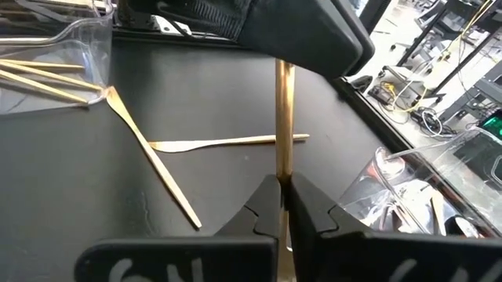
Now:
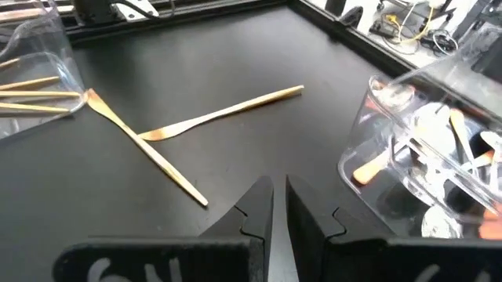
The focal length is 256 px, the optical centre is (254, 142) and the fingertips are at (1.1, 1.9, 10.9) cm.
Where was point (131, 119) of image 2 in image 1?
[143, 125]
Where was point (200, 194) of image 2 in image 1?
[194, 214]
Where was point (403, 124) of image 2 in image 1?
[394, 192]
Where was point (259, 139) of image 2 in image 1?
[258, 175]
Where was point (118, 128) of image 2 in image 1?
[130, 130]
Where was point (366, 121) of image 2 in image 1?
[361, 181]
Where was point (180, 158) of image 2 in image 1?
[182, 174]
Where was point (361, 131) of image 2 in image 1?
[355, 189]
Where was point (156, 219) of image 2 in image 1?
[149, 230]
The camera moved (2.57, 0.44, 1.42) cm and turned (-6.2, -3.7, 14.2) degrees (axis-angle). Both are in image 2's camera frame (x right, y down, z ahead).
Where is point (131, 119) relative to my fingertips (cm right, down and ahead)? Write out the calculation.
Same point in image 1: (143, 125)
Lens distortion: small
With the camera's turn undone = (143, 125) rotated by (6.2, 3.7, -14.2) degrees = (157, 123)
Parallax in x = 157 - 131 = 26 px
Pixels from centre = 157 - 254 = -97 px
Depth = (focal length · move right - pixels from centre · move ahead) / parallax = (256 · 2.57 - (-97) · 1.42) / 26 = (657.92 - (-137.74)) / 26 = 795.66 / 26 = 30.6 cm
Right of the camera = (x - centre x) · depth / focal length = (131 - 254) · 30.6 / 256 = -14.7 cm
Down from the camera = (y - centre y) · depth / focal length = (119 - 142) · 30.6 / 256 = -2.7 cm
From the fingertips = (right, down, depth) - fingertips = (-14.7, -2.7, 30.6) - (1.1, 1.9, 10.9) = (-15.8, -4.6, 19.7) cm
Between the fingers? no
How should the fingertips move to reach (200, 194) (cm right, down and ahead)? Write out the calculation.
Same point in image 1: (194, 214)
Lens distortion: small
With the camera's turn undone = (194, 214) rotated by (6.2, 3.7, -14.2) degrees = (228, 194)
Parallax in x = 228 - 200 = 28 px
Pixels from centre = 228 - 254 = -26 px
Depth = (focal length · move right - pixels from centre · move ahead) / parallax = (256 · 2.57 - (-26) · 1.42) / 28 = (657.92 - (-36.92)) / 28 = 694.84 / 28 = 24.8 cm
Right of the camera = (x - centre x) · depth / focal length = (200 - 254) · 24.8 / 256 = -5.2 cm
Down from the camera = (y - centre y) · depth / focal length = (194 - 142) · 24.8 / 256 = 5.0 cm
From the fingertips = (right, down, depth) - fingertips = (-5.2, 5.0, 24.8) - (1.1, 1.9, 10.9) = (-6.3, 3.1, 13.9) cm
Between the fingers? no
